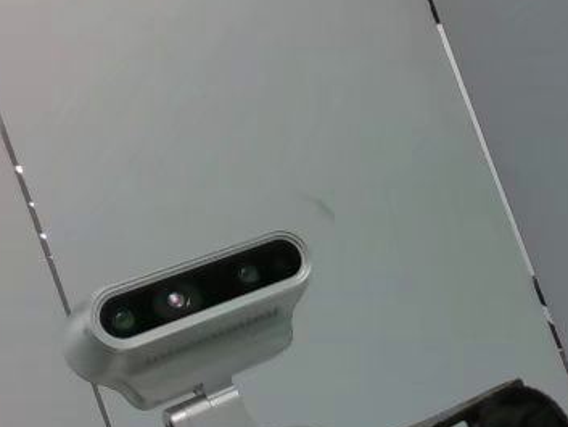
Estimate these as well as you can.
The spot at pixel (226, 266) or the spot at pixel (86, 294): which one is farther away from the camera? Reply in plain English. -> The spot at pixel (86, 294) is further away.
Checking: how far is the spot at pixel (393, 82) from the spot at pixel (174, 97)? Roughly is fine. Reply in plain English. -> Approximately 212mm.
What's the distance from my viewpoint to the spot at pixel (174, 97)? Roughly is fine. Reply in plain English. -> I'd say 920mm.
